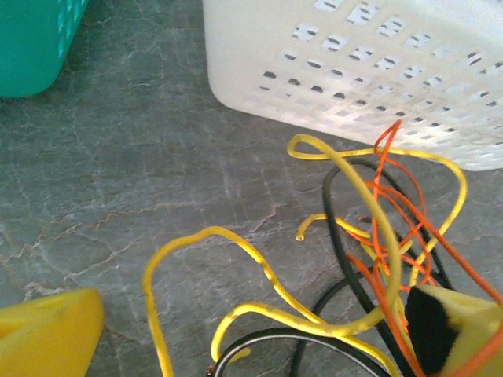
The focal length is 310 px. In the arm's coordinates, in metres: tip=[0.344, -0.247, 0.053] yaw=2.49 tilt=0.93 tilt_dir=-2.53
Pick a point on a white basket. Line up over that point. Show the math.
White basket: pixel (338, 67)
Spot straight below the gripper: (216, 310)
Offset right in the picture: about 0.023 m
Offset up in the picture: about 0.077 m
Picture right, in the arm's axes = (cos(yaw), sin(yaw)) = (cos(2.49), sin(2.49)) = (-0.795, 0.606)
Picture up, in the arm's axes = (-sin(yaw), cos(yaw)) = (-0.606, -0.795)
Move = offset right * picture right + offset up * picture up = 0.023 * (-0.795, 0.606) + 0.077 * (-0.606, -0.795) = (-0.065, -0.047) m
Target = tip + move = (0.344, -0.247) + (-0.065, -0.047) = (0.279, -0.294) m
Distance to move = sqrt((-0.065)^2 + (-0.047)^2) = 0.080 m
Lined up before moving (within 0.02 m)? 0.080 >= 0.02, so no
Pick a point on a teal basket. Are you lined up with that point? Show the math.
Teal basket: pixel (37, 27)
Spot straight below the gripper: (216, 310)
Offset right in the picture: about -0.074 m
Offset up in the picture: about 0.079 m
Picture right, in the arm's axes = (cos(yaw), sin(yaw)) = (cos(2.49), sin(2.49)) = (-0.795, 0.606)
Picture up, in the arm's axes = (-sin(yaw), cos(yaw)) = (-0.606, -0.795)
Move = offset right * picture right + offset up * picture up = -0.074 * (-0.795, 0.606) + 0.079 * (-0.606, -0.795) = (0.011, -0.108) m
Target = tip + move = (0.344, -0.247) + (0.011, -0.108) = (0.355, -0.355) m
Distance to move = sqrt(0.011^2 + (-0.108)^2) = 0.109 m
Lined up (within 0.02 m)? 0.109 >= 0.02, so no
